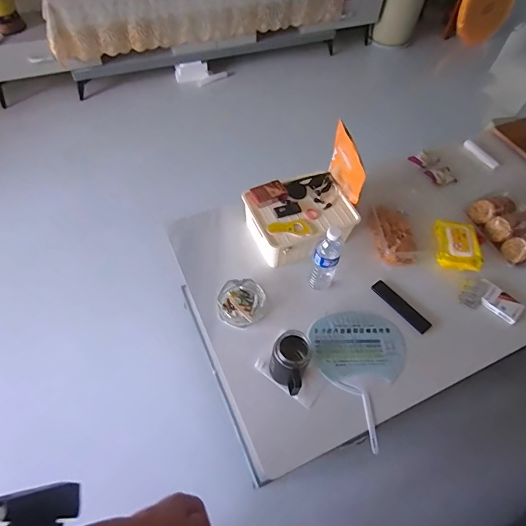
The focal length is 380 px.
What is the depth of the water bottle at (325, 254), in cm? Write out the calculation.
Edges: (334, 226), (317, 290)
True size ≈ 15.6 cm
Size in pixels = sqrt((334 - 317)^2 + (290 - 226)^2) = 66 px
Depth = focal length * true size / size in pixels = 380 * 15.6 / 66 = 89.8 cm
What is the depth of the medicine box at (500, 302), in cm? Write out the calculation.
Edges: (485, 282), (524, 309)
True size ≈ 12.2 cm
Size in pixels = sqrt((524 - 485)^2 + (309 - 282)^2) = 47 px
Depth = focal length * true size / size in pixels = 380 * 12.2 / 47 = 98.6 cm
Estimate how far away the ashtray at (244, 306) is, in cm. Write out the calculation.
Edges: (241, 279), (241, 328)
True size ≈ 11.7 cm
Size in pixels = 328 - 279 = 49 px
Depth = focal length * true size / size in pixels = 380 * 11.7 / 49 = 90.7 cm
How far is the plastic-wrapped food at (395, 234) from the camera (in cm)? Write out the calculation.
Edges: (382, 205), (399, 264)
True size ≈ 17.1 cm
Size in pixels = sqrt((399 - 382)^2 + (264 - 205)^2) = 61 px
Depth = focal length * true size / size in pixels = 380 * 17.1 / 61 = 106.5 cm
